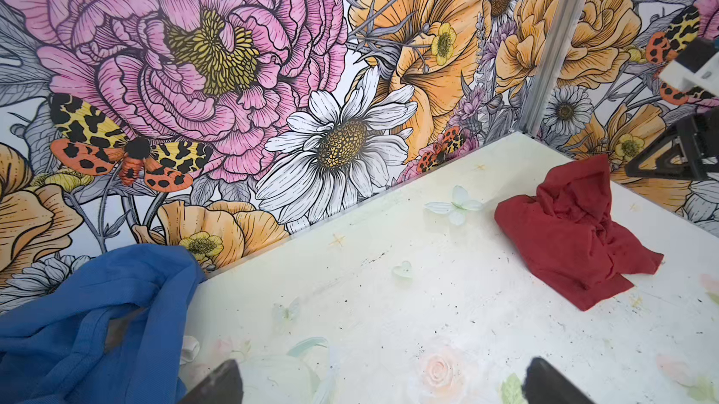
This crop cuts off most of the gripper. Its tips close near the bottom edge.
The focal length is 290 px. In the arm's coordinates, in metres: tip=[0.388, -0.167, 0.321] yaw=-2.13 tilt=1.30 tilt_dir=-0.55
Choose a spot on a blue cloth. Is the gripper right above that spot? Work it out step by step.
Blue cloth: pixel (73, 399)
Spot straight below the gripper: below the picture
Gap right in the picture ≈ -0.339 m
Gap up in the picture ≈ 0.072 m
Picture right, in the arm's axes = (cos(yaw), sin(yaw)) = (cos(-2.13), sin(-2.13)) = (-0.531, -0.848)
Picture up, in the arm's axes = (-sin(yaw), cos(yaw)) = (0.848, -0.531)
Move = gap right · picture right + gap up · picture up = -0.339 · (-0.531, -0.848) + 0.072 · (0.848, -0.531) = (0.241, 0.249) m
Target = tip + move = (0.388, -0.167) + (0.241, 0.249) = (0.629, 0.082) m
Length of the move = √(0.241² + 0.249²) = 0.347 m
Lined up (within 0.02 m)? 0.347 ≥ 0.02, so no
